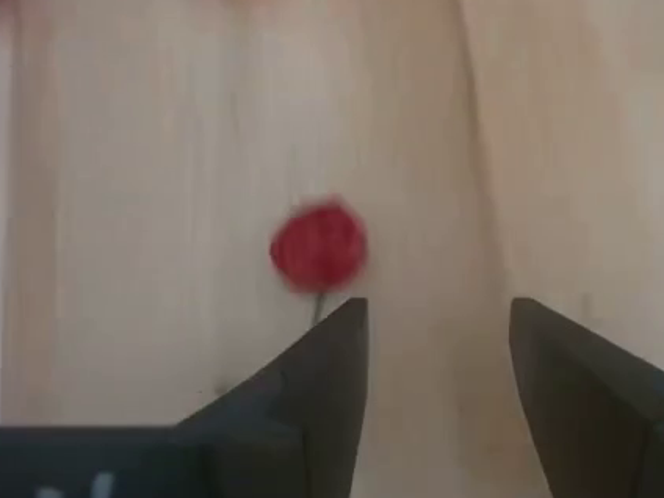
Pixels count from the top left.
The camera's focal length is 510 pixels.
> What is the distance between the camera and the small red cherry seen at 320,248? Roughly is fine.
13 cm
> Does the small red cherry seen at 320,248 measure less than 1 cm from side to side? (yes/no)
no
